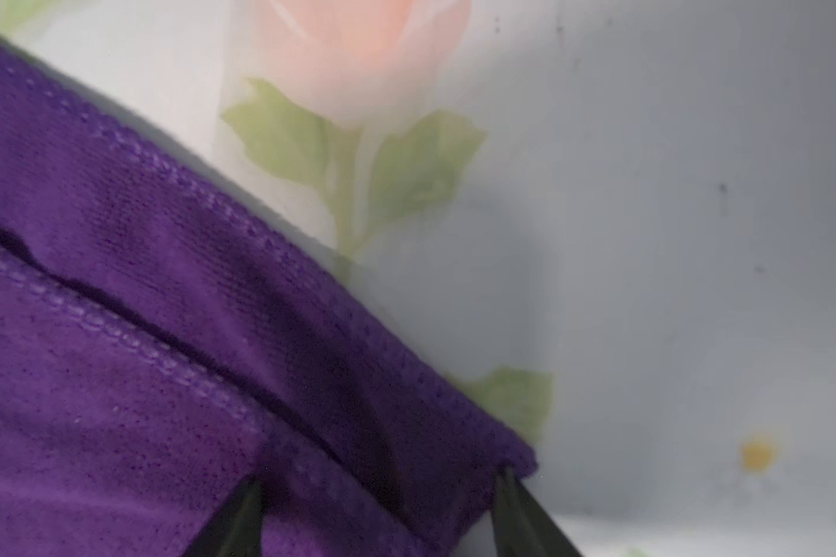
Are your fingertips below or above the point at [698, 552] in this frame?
above

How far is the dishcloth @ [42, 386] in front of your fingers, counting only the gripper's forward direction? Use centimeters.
1.0 cm

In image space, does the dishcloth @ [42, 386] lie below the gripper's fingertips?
no

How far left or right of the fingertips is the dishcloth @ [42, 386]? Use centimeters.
7.9 cm to the left

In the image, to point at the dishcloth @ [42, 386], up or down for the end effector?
up

